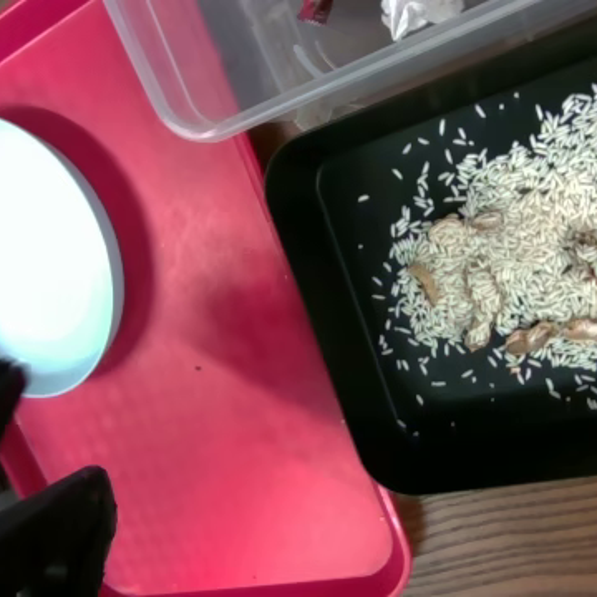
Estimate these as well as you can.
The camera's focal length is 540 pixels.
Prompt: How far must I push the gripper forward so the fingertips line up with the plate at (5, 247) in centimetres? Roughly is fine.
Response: ~27 centimetres.

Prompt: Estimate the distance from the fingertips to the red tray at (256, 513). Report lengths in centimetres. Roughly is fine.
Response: ~30 centimetres.

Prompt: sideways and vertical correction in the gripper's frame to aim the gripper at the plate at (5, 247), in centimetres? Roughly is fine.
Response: Left: 25 centimetres, down: 5 centimetres.

